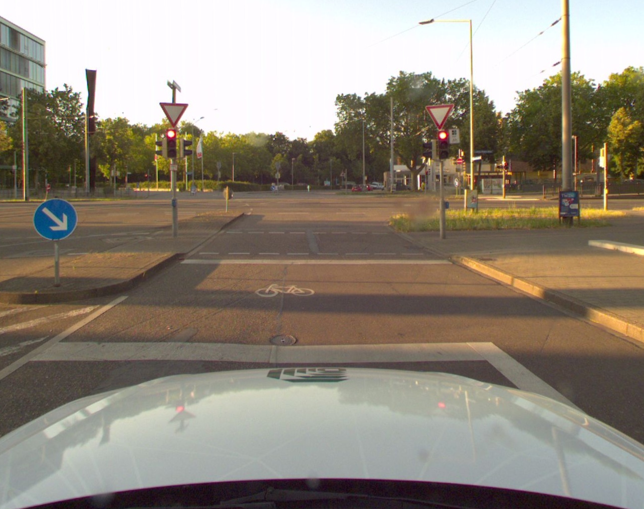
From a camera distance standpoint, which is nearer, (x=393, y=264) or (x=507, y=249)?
(x=393, y=264)

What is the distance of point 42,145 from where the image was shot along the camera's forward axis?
188 ft

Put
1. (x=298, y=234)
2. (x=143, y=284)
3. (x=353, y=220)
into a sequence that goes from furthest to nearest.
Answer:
(x=353, y=220) > (x=298, y=234) > (x=143, y=284)

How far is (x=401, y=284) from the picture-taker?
7.90 m

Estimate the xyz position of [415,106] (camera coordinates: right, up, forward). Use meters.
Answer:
(12.25, 19.42, 62.42)

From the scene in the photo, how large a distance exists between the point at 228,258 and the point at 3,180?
249 feet

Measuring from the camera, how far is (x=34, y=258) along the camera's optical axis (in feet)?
36.0

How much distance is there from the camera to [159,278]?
831 centimetres

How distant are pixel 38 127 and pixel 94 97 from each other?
11.6m

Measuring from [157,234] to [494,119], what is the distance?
51491 millimetres

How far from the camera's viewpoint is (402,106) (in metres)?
61.1

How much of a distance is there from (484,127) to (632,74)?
92.5ft

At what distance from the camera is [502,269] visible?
8608 millimetres

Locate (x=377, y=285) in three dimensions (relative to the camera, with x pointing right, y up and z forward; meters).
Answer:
(0.85, -0.44, 7.83)

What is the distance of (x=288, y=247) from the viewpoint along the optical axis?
41.1 ft

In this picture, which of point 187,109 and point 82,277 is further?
point 187,109

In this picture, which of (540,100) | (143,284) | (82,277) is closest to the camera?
(82,277)

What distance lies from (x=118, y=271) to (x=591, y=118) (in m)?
68.1

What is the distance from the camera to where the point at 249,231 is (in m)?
16.0

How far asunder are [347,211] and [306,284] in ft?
59.7

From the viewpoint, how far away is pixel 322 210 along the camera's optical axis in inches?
1038

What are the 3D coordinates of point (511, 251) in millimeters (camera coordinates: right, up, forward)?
(4098, 115, 10865)

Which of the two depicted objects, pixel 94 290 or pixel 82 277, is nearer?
pixel 94 290
